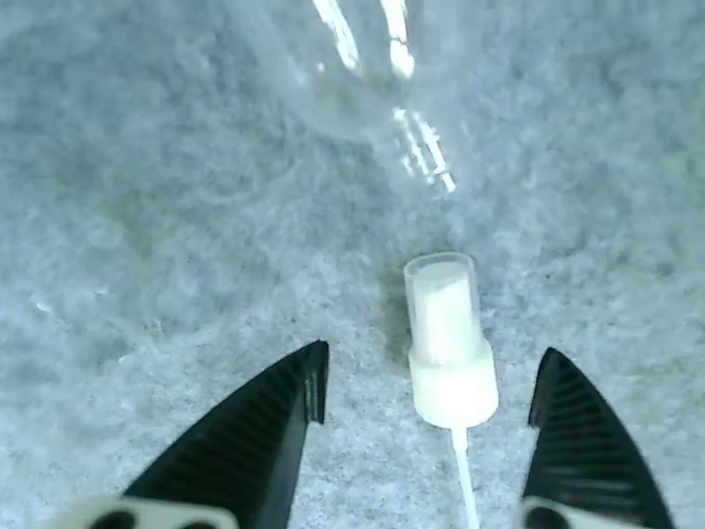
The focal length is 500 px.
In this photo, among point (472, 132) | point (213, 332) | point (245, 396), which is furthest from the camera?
point (213, 332)

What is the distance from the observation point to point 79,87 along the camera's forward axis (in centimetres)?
12.1

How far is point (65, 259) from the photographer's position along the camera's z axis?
0.140 meters

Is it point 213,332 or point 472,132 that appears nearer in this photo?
point 472,132

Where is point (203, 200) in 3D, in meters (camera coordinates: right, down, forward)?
(-0.042, -0.017, 0.130)

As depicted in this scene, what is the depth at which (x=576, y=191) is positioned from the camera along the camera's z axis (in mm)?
124

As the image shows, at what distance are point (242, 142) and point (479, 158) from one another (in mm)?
59

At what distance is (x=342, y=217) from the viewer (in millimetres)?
130

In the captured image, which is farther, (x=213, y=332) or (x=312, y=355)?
(x=213, y=332)

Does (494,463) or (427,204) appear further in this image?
(494,463)

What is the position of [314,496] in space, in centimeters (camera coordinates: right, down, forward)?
(-1.7, 7.9, 17.1)

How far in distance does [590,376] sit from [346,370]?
0.235 ft

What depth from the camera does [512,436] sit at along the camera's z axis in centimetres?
15.6

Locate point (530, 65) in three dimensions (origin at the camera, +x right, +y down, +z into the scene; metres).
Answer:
(0.037, -0.045, 0.113)

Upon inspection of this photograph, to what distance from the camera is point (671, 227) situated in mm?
126

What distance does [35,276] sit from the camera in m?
0.143

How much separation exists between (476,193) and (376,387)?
66mm

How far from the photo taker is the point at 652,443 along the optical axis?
0.154m

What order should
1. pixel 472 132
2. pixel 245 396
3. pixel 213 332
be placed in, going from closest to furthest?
pixel 245 396
pixel 472 132
pixel 213 332

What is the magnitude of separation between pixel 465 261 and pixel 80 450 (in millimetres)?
144

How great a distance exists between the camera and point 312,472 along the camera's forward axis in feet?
0.546

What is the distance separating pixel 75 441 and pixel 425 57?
0.164 metres
